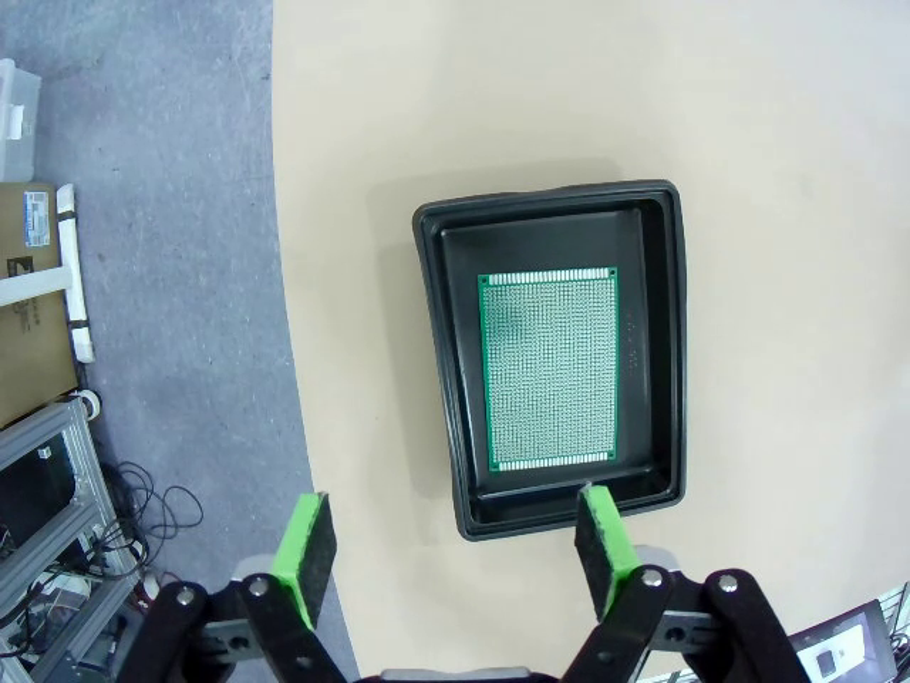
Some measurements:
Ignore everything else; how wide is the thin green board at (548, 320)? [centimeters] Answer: roughly 8.0 centimeters
